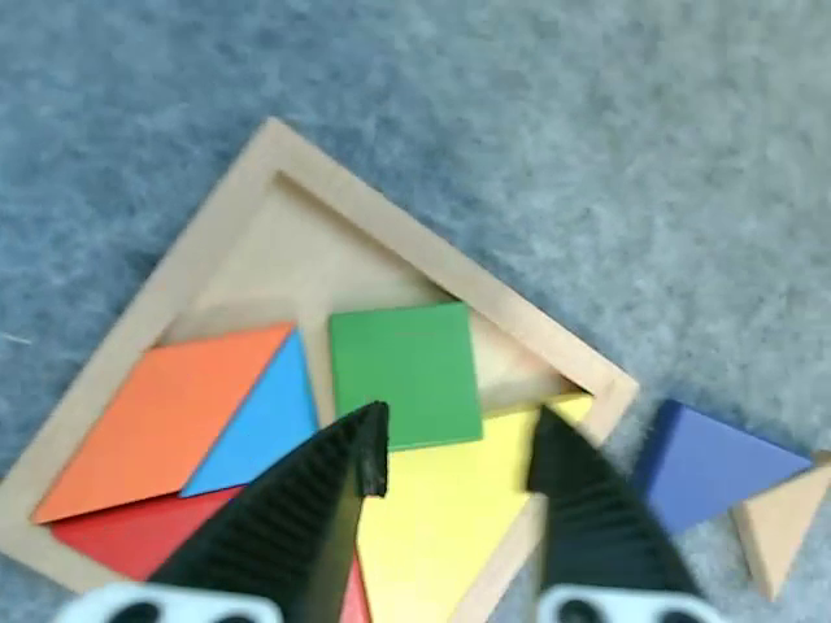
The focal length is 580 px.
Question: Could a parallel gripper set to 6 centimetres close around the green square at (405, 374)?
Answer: yes

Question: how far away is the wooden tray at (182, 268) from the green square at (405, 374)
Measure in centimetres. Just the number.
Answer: 6.0

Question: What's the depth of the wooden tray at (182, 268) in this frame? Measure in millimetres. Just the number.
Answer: 141

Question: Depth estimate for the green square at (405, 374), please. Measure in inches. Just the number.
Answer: 5.9

